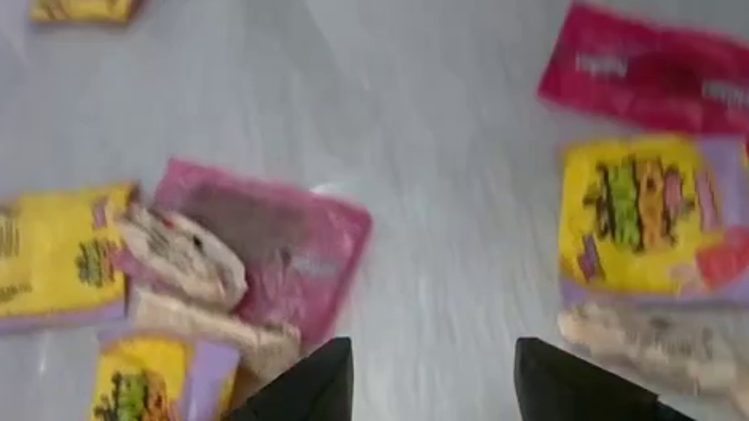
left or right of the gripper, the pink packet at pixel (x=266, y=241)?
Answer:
Left!
